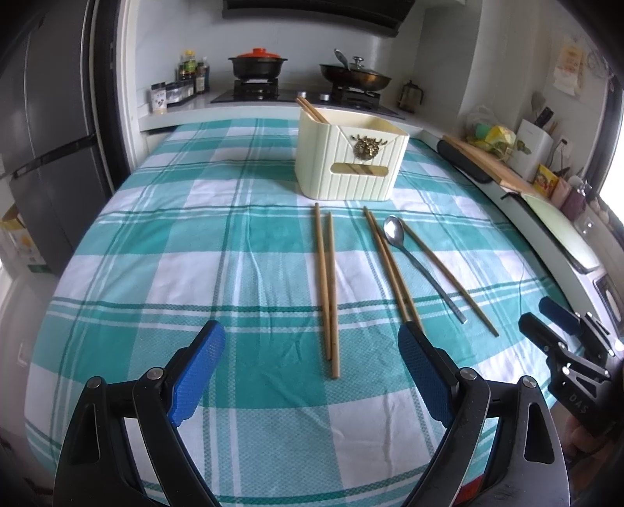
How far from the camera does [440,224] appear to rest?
379 mm

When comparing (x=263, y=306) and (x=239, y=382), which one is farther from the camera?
(x=263, y=306)

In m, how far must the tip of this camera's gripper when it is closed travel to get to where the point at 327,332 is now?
0.09

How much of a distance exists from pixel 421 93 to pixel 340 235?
121.4cm

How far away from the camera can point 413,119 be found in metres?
0.89

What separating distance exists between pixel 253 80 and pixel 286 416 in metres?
1.10

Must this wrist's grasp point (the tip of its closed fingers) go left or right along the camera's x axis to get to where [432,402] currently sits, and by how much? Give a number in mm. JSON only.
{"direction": "right", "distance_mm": 46}

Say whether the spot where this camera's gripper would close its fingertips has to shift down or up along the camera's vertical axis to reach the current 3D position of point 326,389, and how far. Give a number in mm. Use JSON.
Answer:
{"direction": "down", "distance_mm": 73}

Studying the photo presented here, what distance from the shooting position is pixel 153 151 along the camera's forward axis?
0.49 metres

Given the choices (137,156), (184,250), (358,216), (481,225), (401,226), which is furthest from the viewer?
(137,156)

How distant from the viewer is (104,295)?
20.2 cm

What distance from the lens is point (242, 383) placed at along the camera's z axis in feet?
0.57

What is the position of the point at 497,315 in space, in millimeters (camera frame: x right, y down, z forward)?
(255, 78, 249)

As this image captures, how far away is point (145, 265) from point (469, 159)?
79.3cm

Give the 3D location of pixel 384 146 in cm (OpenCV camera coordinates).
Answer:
(11.2, -16.7, 32.2)

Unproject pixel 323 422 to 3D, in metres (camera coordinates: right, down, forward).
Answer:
(0.010, 0.129, 0.157)

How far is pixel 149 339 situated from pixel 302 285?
0.551 feet

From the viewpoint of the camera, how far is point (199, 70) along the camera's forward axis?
0.81 meters

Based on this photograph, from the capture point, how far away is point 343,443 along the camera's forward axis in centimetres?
14.5

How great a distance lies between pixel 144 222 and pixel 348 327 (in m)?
0.31

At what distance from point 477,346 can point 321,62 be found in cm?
137.2

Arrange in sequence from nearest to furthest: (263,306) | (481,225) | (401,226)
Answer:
(263,306), (401,226), (481,225)

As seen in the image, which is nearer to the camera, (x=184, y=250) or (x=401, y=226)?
(x=184, y=250)

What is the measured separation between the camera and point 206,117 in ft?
2.07

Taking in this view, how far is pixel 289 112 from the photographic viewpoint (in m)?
0.67

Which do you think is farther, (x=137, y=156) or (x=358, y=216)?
(x=137, y=156)

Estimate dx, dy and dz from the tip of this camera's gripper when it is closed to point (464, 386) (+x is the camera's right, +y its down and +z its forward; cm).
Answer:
(5.3, 0.9, -6.9)
